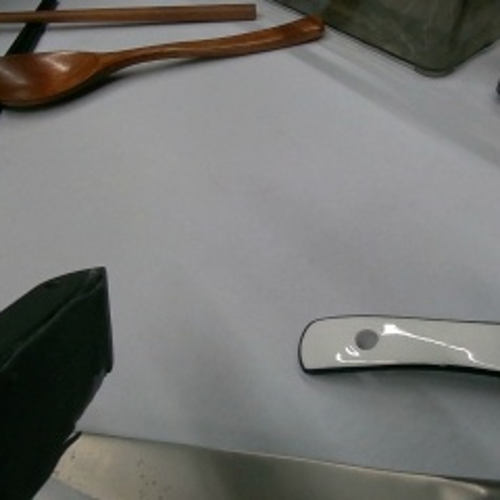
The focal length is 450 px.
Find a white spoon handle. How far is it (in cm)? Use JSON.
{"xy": [417, 346], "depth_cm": 11.9}
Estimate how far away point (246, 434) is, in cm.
12.1
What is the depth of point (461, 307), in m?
0.136
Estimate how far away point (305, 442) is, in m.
0.118
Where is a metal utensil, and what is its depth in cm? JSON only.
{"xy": [273, 476], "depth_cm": 10.9}
